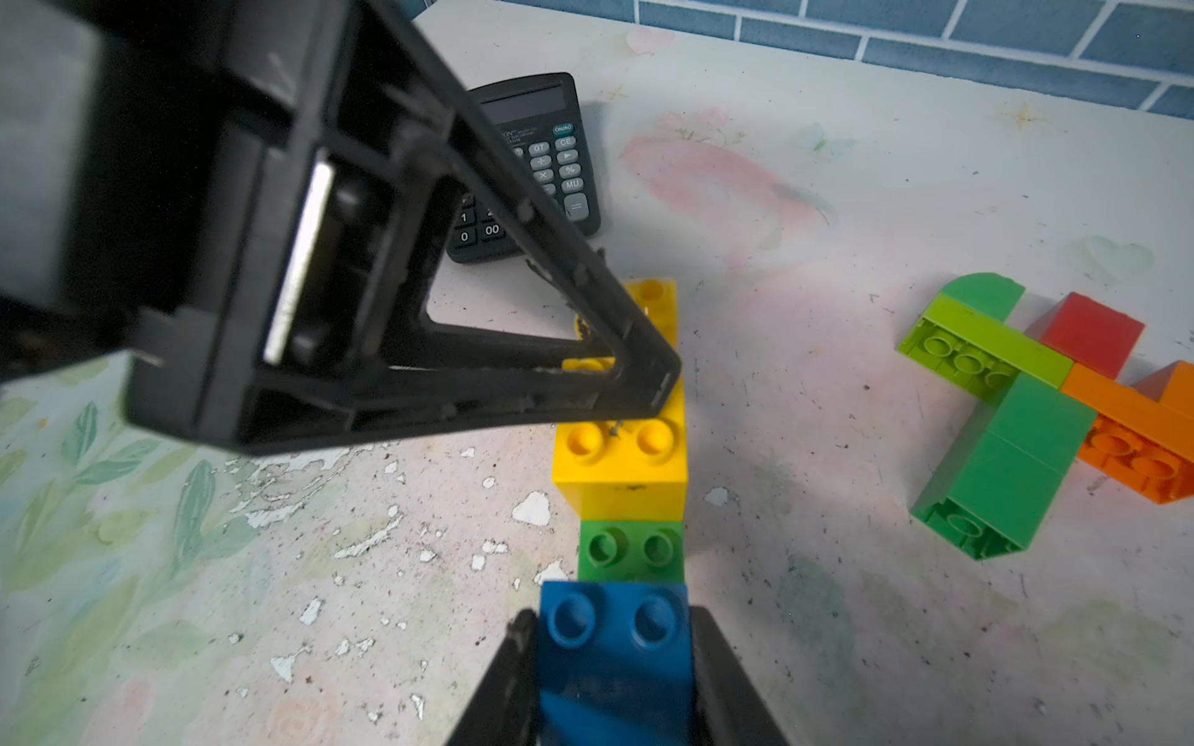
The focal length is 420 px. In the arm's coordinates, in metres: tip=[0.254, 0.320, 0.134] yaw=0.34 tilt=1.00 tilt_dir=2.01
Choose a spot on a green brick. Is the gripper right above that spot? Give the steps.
Green brick: pixel (627, 550)
Going straight down, the gripper lands at: (606, 626)
Gap right in the picture ≈ 0.004 m
Gap up in the picture ≈ 0.018 m
Picture right, in the arm's axes = (cos(yaw), sin(yaw)) = (cos(0.34), sin(0.34)) = (0.943, 0.333)
Picture up, in the arm's axes = (-sin(yaw), cos(yaw)) = (-0.333, 0.943)
Move = gap right × picture right + gap up × picture up = 0.004 × (0.943, 0.333) + 0.018 × (-0.333, 0.943) = (-0.002, 0.018) m
Target = tip + move = (0.254, 0.320) + (-0.002, 0.018) = (0.252, 0.338) m
Length of the move = √((-0.002)² + 0.018²) = 0.018 m
Lined up (within 0.02 m)? 0.018 < 0.02, so yes
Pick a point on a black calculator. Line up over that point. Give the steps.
Black calculator: pixel (532, 107)
Going straight down, the gripper lands at: (606, 626)
Gap right in the picture ≈ -0.077 m
Gap up in the picture ≈ 0.367 m
Picture right, in the arm's axes = (cos(yaw), sin(yaw)) = (cos(0.34), sin(0.34)) = (0.943, 0.333)
Picture up, in the arm's axes = (-sin(yaw), cos(yaw)) = (-0.333, 0.943)
Move = gap right × picture right + gap up × picture up = -0.077 × (0.943, 0.333) + 0.367 × (-0.333, 0.943) = (-0.195, 0.320) m
Target = tip + move = (0.254, 0.320) + (-0.195, 0.320) = (0.059, 0.640) m
Length of the move = √((-0.195)² + 0.320²) = 0.375 m
Lined up before moving (within 0.02 m)? 0.375 ≥ 0.02, so no
